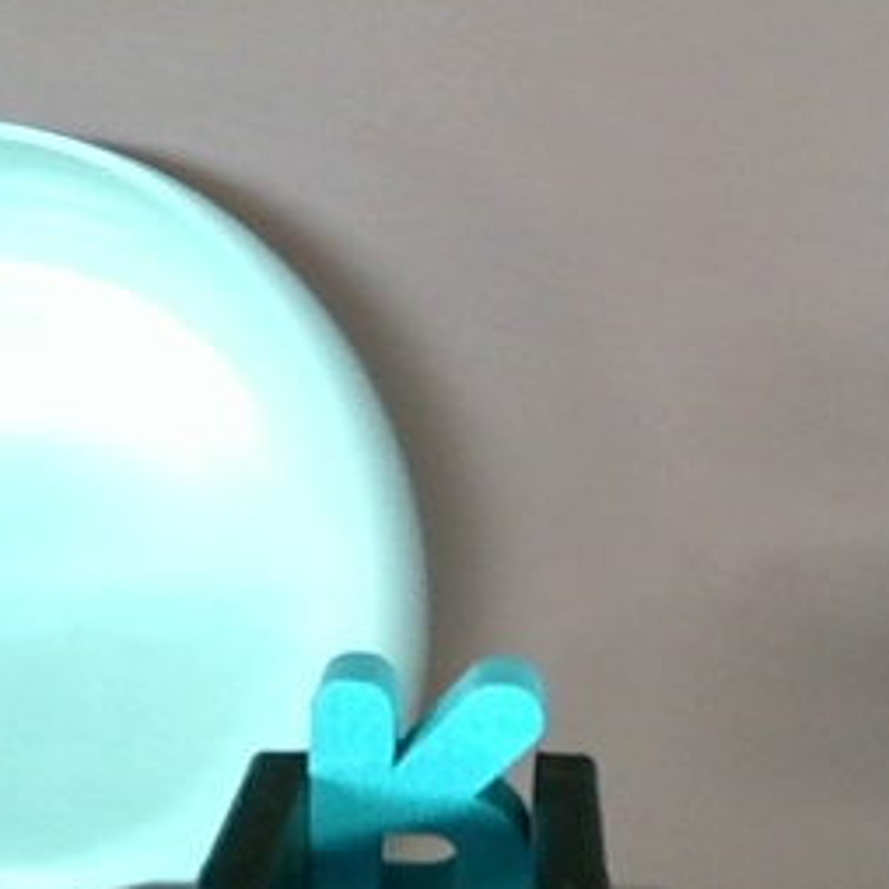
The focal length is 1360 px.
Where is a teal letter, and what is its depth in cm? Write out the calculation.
Pixel: (418, 824)
Edge pixels: (308, 802), (521, 808)
Size in pixels = sqrt((521 - 308)^2 + (808 - 802)^2) = 213 px
Real size ≈ 2.4 cm
Depth = focal length * real size / size in pixels = 1360 * 2.4 / 213 = 15.3 cm
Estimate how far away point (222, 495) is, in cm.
29.7
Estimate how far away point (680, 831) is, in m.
0.296
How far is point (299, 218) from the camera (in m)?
0.302
